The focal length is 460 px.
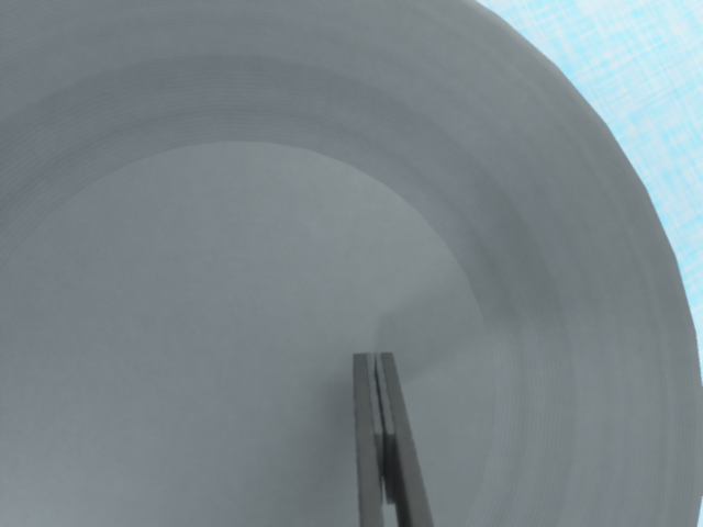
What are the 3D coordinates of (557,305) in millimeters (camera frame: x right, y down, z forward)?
(62, 13, 138)

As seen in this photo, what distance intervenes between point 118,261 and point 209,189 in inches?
1.22

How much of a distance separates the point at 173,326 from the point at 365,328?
0.053 m

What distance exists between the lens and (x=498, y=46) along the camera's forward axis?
131 millimetres

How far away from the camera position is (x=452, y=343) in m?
0.138

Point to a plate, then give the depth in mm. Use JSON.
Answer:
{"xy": [313, 245], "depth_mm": 134}

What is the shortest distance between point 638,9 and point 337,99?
4.81 inches

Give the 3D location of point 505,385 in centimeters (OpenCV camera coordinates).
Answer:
(4.6, 3.7, 13.9)

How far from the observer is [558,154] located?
13.5 cm

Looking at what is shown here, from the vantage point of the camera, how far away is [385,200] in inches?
5.47

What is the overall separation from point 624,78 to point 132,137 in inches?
6.46

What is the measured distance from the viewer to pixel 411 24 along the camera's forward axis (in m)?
0.130

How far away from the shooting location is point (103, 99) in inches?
4.81

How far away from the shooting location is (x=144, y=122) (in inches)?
4.96

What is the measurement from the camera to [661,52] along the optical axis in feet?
0.551

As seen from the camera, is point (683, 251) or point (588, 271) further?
point (683, 251)

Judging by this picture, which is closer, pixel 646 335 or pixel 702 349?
pixel 646 335
